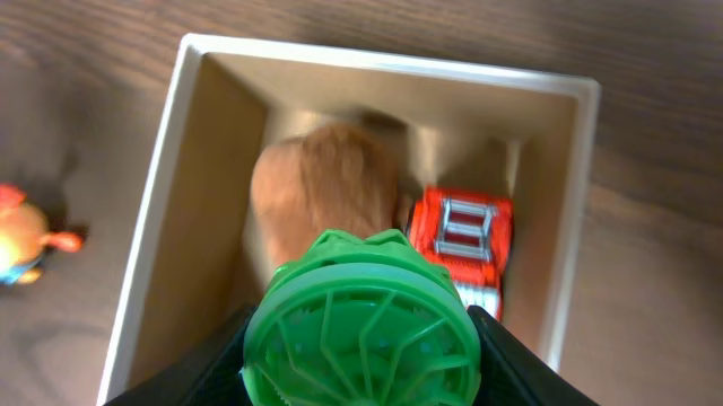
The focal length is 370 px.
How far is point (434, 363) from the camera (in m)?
0.070
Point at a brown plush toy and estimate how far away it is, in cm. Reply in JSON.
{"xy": [324, 173], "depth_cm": 17.3}
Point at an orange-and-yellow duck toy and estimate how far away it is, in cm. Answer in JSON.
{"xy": [26, 236], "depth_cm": 26.2}
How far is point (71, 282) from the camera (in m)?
0.284
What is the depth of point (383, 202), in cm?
17.6
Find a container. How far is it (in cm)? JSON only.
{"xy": [493, 137], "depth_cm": 23.9}
